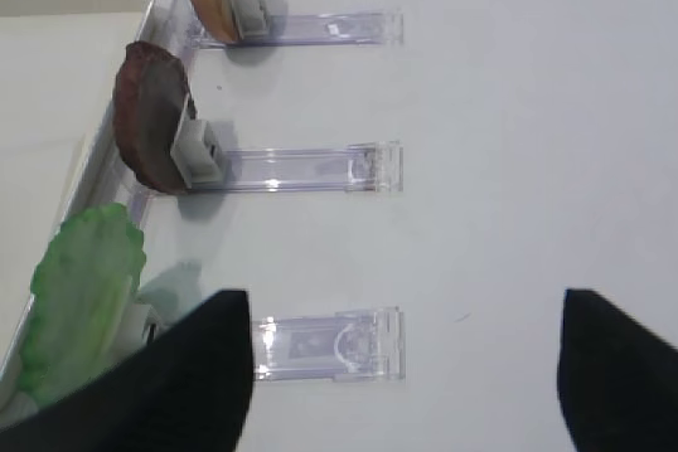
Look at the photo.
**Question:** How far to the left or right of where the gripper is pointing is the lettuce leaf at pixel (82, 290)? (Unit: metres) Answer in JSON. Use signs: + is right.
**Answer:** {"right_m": -0.14}

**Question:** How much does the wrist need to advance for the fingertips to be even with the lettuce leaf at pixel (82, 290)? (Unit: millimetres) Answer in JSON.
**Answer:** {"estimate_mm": 141}

